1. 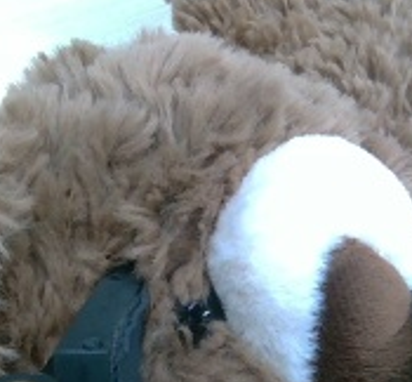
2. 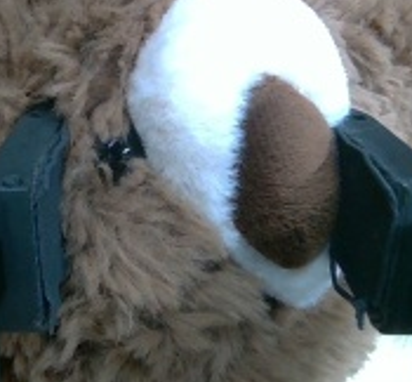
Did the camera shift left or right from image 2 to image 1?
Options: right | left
left
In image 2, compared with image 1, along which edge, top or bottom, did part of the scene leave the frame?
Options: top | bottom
top
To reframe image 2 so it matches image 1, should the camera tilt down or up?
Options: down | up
up
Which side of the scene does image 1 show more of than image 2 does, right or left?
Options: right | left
left
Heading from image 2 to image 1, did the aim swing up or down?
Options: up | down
up
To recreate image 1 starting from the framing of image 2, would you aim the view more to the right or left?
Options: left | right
left
